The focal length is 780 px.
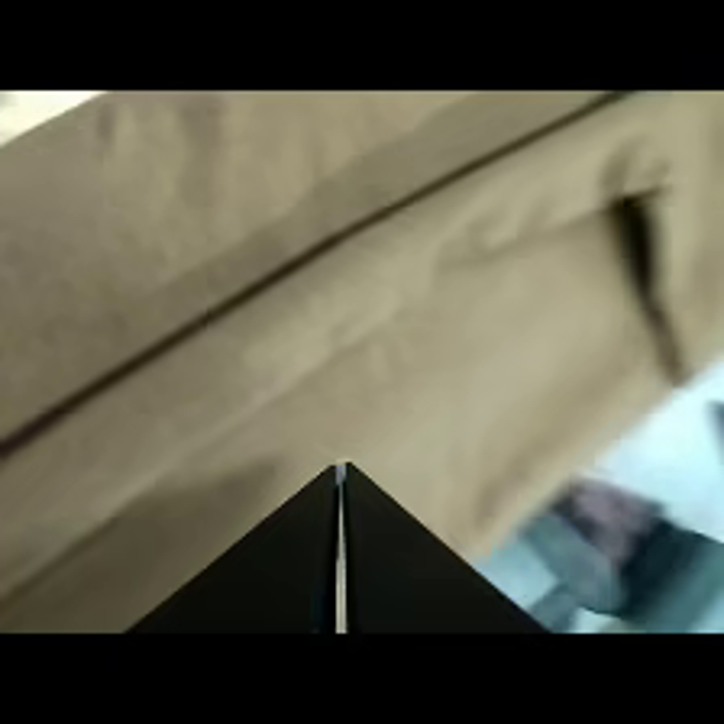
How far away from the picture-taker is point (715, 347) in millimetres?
356

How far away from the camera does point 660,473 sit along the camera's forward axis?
0.374 meters

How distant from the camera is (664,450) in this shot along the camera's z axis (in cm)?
36.8

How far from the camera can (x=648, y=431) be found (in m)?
0.353

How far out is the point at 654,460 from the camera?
1.199 ft

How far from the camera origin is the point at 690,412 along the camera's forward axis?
1.223 feet

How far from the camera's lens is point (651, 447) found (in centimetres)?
36.0
